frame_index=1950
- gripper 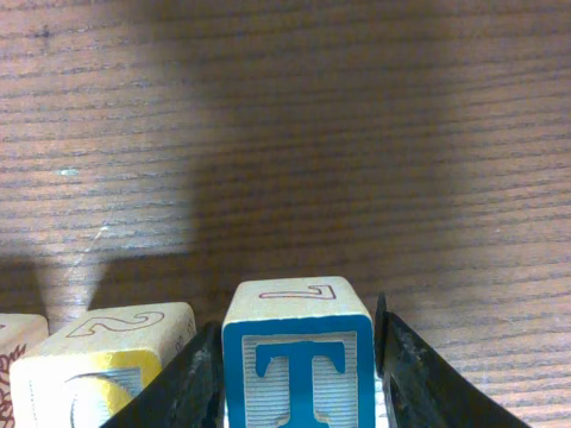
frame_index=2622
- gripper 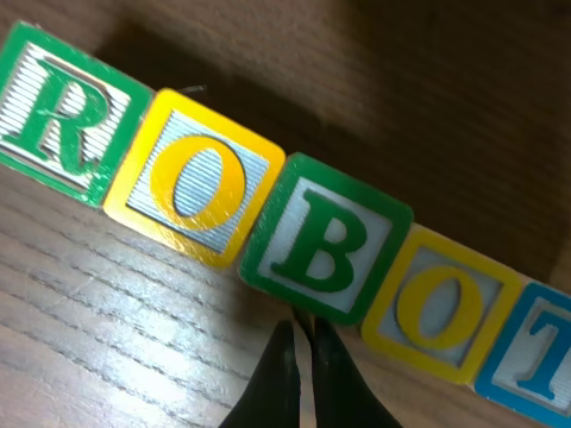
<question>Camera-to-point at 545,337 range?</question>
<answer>3.5 inches</answer>
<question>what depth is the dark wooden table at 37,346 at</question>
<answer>4.5 inches</answer>
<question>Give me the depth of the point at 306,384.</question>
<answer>2.6 inches</answer>
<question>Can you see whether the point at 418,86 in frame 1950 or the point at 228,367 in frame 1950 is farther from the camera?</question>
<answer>the point at 418,86 in frame 1950</answer>
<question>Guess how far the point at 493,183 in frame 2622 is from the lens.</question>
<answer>4.5 inches</answer>
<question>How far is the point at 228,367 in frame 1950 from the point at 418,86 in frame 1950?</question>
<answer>3.3 inches</answer>
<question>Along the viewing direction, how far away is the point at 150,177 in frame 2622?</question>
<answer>3.2 inches</answer>
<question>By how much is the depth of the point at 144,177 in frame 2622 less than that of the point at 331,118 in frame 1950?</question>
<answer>0.8 inches</answer>
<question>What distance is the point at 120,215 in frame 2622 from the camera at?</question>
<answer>3.2 inches</answer>
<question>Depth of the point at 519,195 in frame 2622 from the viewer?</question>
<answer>4.5 inches</answer>
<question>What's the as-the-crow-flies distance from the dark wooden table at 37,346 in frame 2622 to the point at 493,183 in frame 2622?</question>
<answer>5.7 inches</answer>
